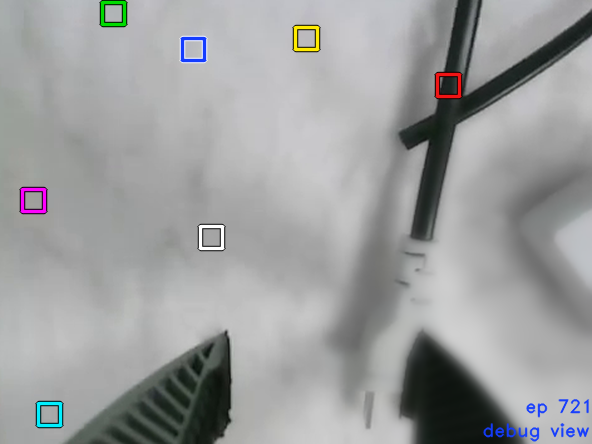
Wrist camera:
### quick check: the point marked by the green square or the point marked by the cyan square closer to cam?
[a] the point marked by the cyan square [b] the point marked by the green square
b

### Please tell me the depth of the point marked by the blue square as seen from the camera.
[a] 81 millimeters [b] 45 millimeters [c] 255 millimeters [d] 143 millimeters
d

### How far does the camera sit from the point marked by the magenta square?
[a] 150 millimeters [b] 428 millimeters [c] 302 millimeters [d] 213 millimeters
a

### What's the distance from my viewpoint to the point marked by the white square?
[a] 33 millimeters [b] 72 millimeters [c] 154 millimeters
c

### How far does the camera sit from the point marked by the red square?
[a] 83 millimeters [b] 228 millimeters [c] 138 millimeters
c

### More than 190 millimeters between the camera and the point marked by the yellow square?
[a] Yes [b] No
b

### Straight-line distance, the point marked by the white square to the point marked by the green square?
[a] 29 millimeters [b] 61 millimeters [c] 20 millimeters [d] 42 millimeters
b

